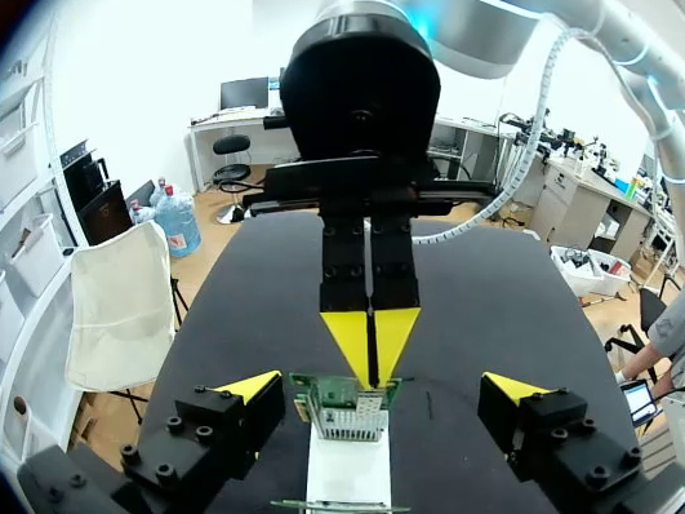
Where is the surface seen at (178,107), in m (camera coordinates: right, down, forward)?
(-1.570, -1.393, 1.908)

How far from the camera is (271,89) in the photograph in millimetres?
2425

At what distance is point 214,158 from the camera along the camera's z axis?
2.646 m

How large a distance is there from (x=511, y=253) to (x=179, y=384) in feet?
2.053

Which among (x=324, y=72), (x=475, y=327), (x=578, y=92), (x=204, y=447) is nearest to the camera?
(x=204, y=447)

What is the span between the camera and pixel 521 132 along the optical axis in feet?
5.813

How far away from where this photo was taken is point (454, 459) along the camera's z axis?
206mm

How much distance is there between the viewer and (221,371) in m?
0.294

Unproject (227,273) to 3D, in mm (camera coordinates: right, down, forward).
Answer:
(-198, 24, 437)

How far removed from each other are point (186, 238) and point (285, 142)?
166.1 centimetres

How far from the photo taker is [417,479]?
0.193 metres

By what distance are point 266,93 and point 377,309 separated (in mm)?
3031

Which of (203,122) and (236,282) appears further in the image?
(203,122)

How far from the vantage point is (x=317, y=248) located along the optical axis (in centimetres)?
49.0

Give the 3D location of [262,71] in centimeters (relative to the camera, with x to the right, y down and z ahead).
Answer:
(-92.6, -198.4, 233.5)

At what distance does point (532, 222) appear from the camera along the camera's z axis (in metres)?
1.756

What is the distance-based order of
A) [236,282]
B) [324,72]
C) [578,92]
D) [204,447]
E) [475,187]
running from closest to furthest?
[204,447]
[324,72]
[475,187]
[236,282]
[578,92]

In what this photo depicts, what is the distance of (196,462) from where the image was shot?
4.3 cm

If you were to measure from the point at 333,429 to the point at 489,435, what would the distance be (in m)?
0.180

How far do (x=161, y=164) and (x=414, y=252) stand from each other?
242.0 cm

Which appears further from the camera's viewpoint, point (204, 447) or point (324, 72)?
point (324, 72)

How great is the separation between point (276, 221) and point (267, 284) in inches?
7.54

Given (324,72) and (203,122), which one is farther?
(203,122)
